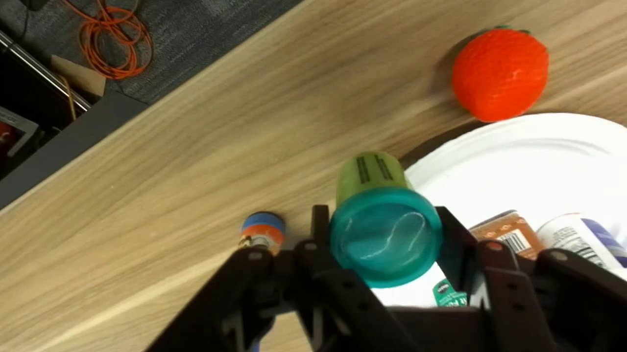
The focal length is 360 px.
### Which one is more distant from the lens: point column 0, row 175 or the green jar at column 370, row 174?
point column 0, row 175

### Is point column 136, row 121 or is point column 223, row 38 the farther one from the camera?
point column 223, row 38

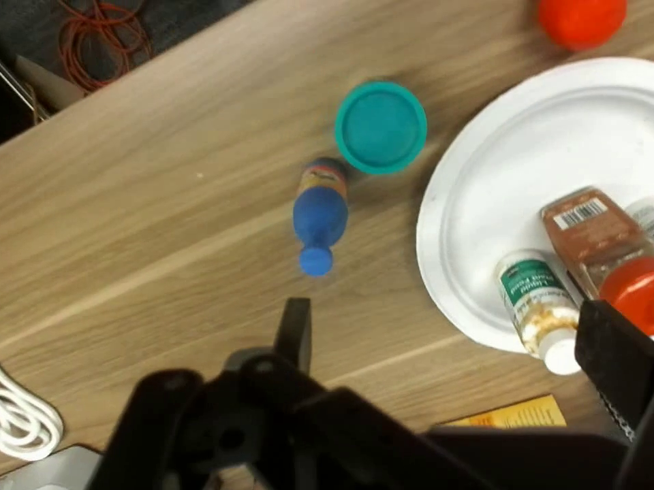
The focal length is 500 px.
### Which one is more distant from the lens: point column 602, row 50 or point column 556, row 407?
point column 556, row 407

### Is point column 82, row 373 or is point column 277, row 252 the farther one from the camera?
point column 82, row 373

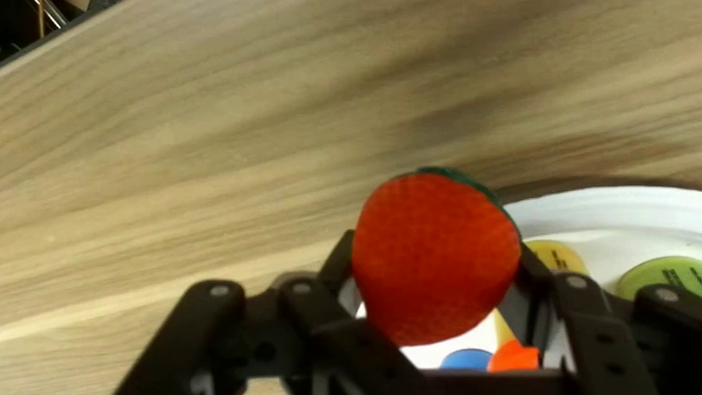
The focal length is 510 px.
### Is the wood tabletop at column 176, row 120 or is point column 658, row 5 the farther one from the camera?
wood tabletop at column 176, row 120

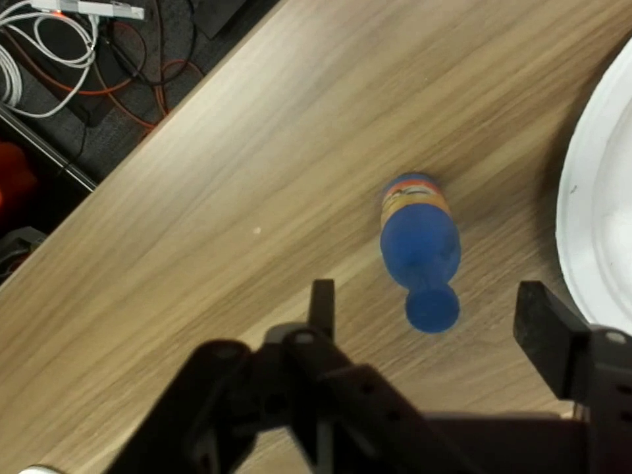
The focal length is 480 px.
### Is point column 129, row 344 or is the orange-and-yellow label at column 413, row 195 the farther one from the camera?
point column 129, row 344

